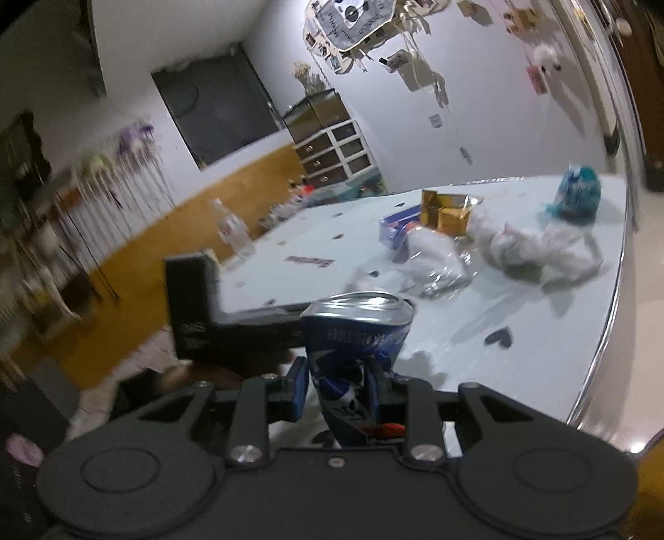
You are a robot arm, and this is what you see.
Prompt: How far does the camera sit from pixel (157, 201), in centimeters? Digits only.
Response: 151.2

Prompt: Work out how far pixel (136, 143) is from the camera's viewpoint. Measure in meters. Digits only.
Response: 1.376

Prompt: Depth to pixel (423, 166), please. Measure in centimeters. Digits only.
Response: 134.2

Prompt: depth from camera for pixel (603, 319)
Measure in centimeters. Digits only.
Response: 19.3

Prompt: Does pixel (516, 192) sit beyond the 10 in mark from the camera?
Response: yes

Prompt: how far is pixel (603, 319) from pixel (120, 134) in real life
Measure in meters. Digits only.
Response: 2.086

